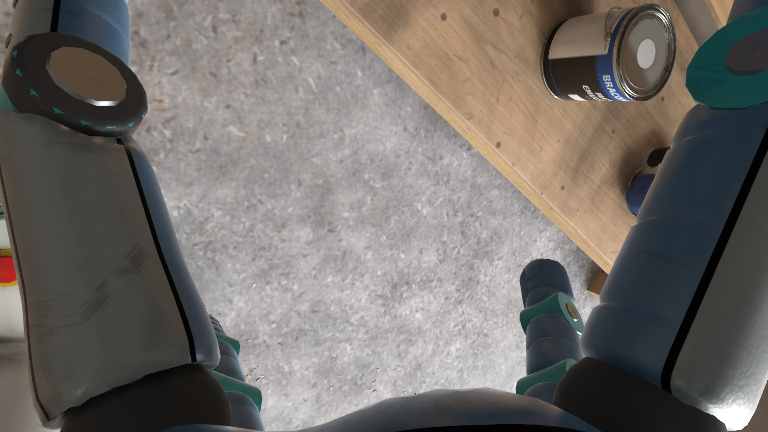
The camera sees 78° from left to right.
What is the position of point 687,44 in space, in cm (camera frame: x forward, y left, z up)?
(104.7, -67.0, 37.8)

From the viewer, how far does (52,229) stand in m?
0.048

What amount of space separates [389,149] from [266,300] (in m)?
0.414

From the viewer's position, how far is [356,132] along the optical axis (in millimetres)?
994

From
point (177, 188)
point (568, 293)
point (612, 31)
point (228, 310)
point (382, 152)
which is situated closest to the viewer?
point (568, 293)

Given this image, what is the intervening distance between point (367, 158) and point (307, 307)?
348 mm

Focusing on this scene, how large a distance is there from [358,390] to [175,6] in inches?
35.17

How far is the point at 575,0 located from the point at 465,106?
0.998ft

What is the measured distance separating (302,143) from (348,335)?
1.487ft

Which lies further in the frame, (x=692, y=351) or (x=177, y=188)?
(x=177, y=188)

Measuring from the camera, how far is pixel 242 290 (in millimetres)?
954

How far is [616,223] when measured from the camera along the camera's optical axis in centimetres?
106.9

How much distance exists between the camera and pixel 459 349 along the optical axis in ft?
4.159

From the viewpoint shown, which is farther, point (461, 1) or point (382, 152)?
point (382, 152)

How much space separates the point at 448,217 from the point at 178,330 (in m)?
1.121

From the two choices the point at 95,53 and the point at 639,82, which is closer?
the point at 95,53

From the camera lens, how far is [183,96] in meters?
0.828

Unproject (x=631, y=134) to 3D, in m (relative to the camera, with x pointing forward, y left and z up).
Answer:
(1.026, -0.535, 0.176)

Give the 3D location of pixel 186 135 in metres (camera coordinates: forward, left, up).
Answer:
(0.844, 0.351, 0.143)

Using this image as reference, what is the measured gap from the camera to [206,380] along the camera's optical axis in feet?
0.162

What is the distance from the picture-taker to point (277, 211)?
952 millimetres

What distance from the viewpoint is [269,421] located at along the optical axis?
41.27 inches

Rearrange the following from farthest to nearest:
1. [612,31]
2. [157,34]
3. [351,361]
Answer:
1. [351,361]
2. [157,34]
3. [612,31]
